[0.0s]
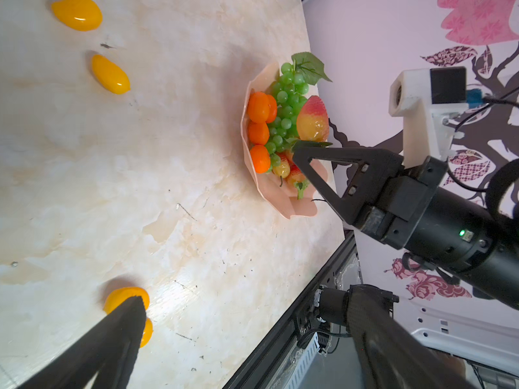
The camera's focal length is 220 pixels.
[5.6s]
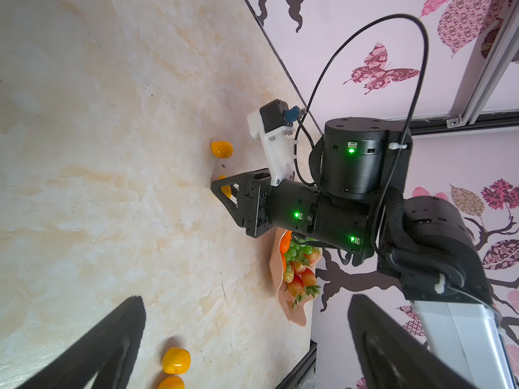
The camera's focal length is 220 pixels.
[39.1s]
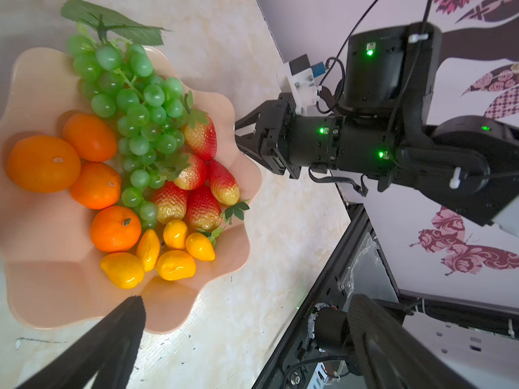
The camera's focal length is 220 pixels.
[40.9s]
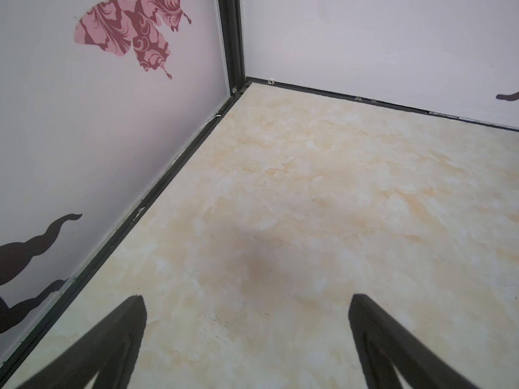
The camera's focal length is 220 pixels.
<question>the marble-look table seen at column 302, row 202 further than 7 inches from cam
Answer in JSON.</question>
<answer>{"result": true}</answer>
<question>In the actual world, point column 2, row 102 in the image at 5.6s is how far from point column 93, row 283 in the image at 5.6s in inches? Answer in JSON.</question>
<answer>{"result_in": 5.7}</answer>
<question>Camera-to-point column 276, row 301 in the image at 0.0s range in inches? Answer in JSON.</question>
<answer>{"result_in": 15.8}</answer>
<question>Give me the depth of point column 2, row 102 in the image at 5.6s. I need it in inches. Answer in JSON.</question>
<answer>{"result_in": 5.2}</answer>
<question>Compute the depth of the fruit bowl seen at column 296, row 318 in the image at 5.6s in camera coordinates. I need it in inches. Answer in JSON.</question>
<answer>{"result_in": 18.9}</answer>
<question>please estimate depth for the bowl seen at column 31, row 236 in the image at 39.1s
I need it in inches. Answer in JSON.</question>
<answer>{"result_in": 6.5}</answer>
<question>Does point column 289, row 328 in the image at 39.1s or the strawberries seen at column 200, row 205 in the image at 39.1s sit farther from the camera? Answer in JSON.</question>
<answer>{"result": "point column 289, row 328 in the image at 39.1s"}</answer>
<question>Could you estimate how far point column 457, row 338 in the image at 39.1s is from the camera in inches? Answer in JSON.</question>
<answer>{"result_in": 11.1}</answer>
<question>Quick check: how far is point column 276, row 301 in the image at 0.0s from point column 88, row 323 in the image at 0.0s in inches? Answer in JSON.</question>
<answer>{"result_in": 11.4}</answer>
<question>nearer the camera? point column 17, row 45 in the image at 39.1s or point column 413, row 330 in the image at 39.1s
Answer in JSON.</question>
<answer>{"result": "point column 17, row 45 in the image at 39.1s"}</answer>
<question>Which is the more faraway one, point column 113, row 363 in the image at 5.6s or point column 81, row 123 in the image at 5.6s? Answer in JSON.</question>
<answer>{"result": "point column 81, row 123 in the image at 5.6s"}</answer>
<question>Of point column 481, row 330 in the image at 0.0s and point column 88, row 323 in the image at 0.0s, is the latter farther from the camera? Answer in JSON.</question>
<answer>{"result": false}</answer>
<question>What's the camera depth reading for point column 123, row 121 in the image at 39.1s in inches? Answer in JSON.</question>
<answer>{"result_in": 7.6}</answer>
